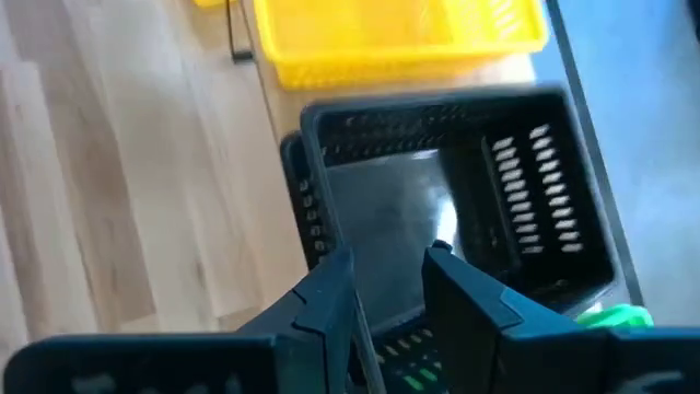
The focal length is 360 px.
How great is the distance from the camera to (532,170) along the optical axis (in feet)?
0.716

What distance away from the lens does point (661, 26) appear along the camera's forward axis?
1.813 metres

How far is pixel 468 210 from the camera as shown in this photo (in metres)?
0.231

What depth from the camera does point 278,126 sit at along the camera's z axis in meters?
0.204

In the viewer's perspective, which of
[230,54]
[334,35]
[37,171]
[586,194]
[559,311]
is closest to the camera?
[559,311]

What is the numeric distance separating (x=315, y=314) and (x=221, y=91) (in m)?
0.324

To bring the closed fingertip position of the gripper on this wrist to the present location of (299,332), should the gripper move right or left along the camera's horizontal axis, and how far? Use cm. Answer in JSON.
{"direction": "left", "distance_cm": 2.0}

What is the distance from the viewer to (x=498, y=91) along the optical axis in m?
0.184

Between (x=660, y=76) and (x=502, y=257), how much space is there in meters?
2.199

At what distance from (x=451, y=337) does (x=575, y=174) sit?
0.519 feet

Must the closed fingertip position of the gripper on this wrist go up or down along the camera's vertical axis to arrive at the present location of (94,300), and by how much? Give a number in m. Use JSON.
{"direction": "down", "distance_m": 0.066}

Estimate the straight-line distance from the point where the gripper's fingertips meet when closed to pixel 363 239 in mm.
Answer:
95

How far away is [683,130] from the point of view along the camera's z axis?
5.815 feet

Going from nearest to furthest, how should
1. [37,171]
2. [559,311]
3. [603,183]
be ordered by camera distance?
[559,311]
[37,171]
[603,183]

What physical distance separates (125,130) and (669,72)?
240.3cm

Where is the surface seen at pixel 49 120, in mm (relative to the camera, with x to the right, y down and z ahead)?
(-255, -63, 293)

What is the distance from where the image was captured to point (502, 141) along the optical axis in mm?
232

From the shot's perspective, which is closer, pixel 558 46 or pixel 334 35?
pixel 334 35

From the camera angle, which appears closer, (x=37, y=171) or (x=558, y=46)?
(x=37, y=171)

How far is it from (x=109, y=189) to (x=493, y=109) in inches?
12.09

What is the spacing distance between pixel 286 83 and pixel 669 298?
2.116 meters

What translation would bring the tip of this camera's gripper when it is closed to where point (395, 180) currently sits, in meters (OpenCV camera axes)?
(0.013, -0.029, 0.109)

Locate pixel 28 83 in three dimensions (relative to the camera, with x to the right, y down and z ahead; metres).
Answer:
(-0.271, -0.094, 0.292)

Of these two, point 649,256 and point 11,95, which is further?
point 649,256

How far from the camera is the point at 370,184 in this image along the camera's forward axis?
0.696 feet

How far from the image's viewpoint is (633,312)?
0.182m

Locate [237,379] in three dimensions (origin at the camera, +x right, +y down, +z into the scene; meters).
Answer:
(-0.012, 0.018, 0.036)
